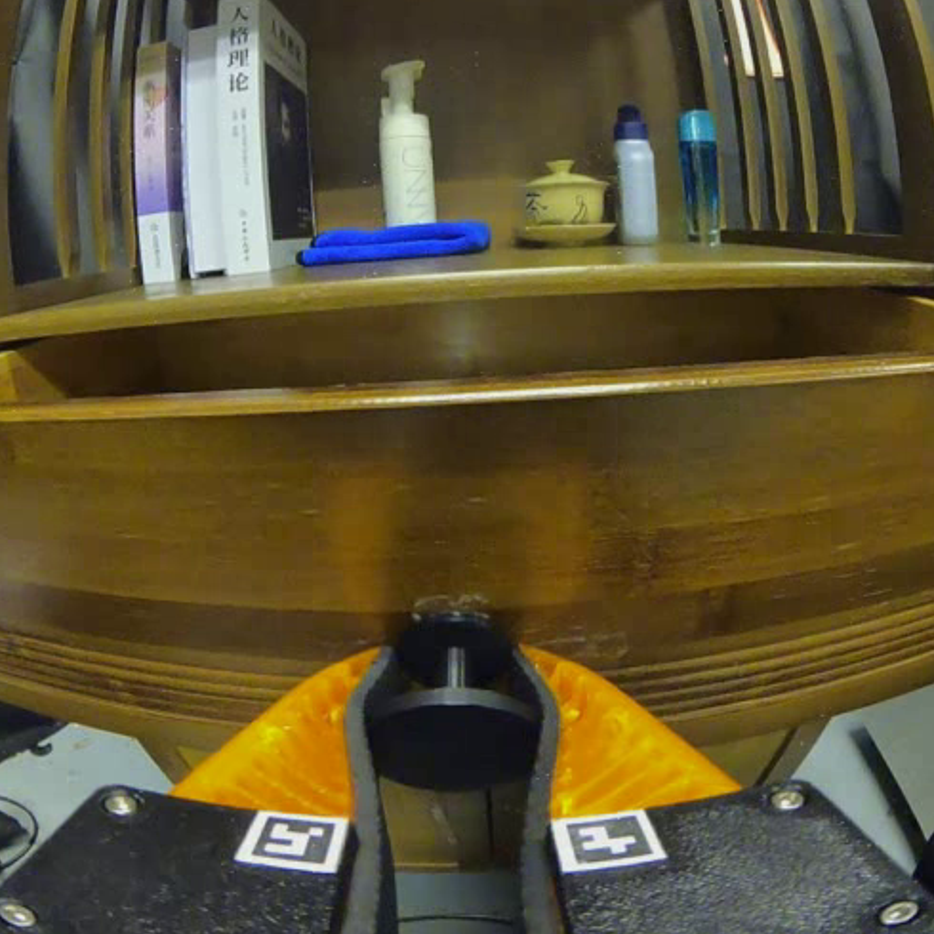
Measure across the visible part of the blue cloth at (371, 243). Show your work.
Actual size ≈ 14.1 cm
Opposite edges: (307, 249), (489, 234)
Size in pixels = √((489 - 307)² + (249 - 234)²) = 183 px
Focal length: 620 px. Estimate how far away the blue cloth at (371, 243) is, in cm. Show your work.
Distance = focal length × actual size / size in pixels = 620 × 14.1 / 183 = 47.8 cm
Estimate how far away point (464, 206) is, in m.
0.601
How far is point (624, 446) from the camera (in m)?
0.122
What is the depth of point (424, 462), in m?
0.124
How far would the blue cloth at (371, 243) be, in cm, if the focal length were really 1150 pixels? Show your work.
Distance = focal length × actual size / size in pixels = 1150 × 14.1 / 183 = 88.6 cm
